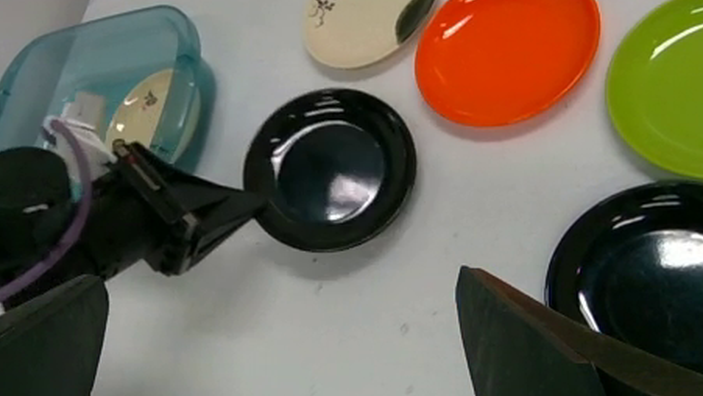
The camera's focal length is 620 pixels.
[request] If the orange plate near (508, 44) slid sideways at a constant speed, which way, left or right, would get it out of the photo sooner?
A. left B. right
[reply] B
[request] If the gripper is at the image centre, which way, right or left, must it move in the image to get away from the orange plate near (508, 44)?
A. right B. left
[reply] B
